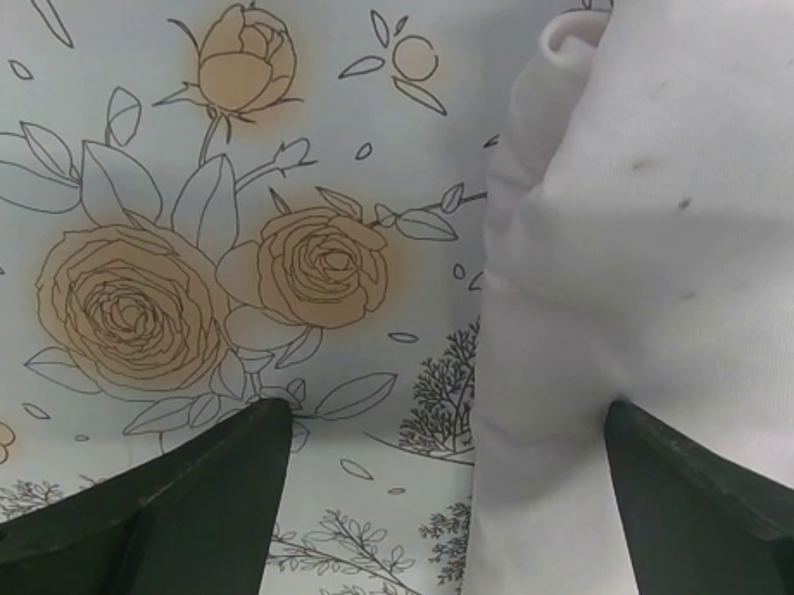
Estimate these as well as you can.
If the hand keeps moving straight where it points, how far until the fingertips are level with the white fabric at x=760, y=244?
14 mm
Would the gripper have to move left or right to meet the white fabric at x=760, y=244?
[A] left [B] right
B
